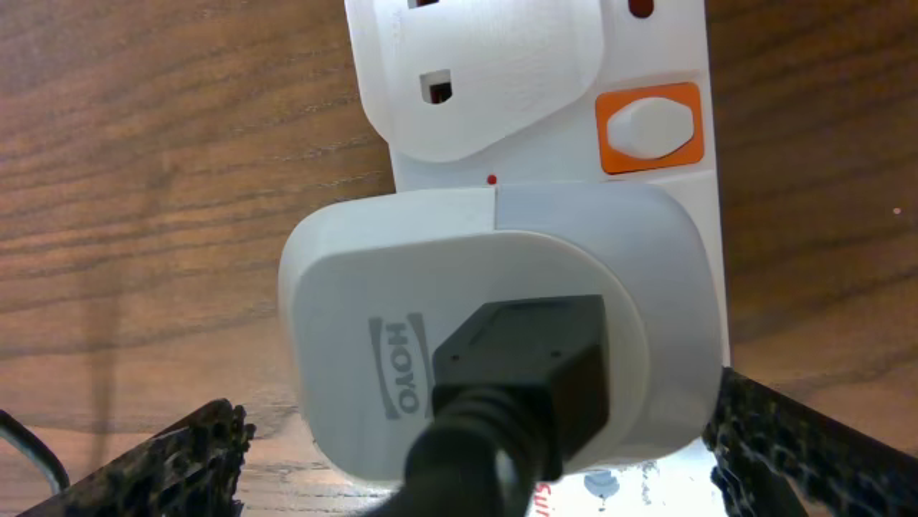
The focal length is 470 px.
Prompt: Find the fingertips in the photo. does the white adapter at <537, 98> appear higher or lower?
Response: higher

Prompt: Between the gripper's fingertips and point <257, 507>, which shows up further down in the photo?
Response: point <257, 507>

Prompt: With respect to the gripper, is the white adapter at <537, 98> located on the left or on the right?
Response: right

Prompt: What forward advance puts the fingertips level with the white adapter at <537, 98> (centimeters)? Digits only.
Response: 1.9

